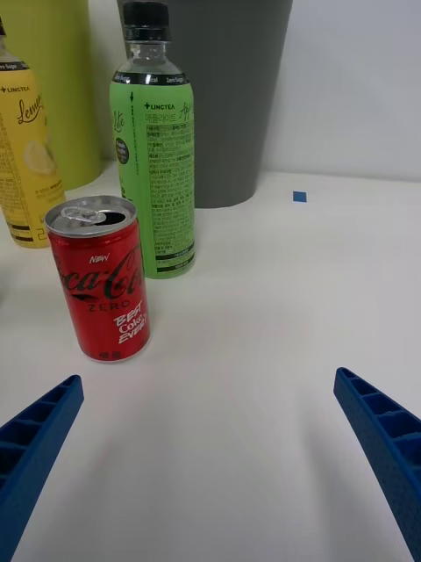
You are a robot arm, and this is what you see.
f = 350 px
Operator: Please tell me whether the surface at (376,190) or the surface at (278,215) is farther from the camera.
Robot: surface at (376,190)
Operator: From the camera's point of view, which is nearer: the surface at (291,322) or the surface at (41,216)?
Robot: surface at (291,322)
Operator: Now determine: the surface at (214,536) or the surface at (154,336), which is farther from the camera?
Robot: surface at (154,336)
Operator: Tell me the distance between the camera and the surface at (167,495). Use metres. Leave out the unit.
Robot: 0.175
